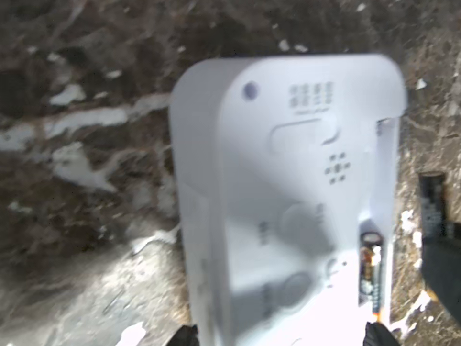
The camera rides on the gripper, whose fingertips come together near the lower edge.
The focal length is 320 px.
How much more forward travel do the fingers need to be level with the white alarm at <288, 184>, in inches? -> about 0.8 inches
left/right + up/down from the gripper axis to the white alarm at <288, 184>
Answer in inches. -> right 0.1 inches, up 1.5 inches
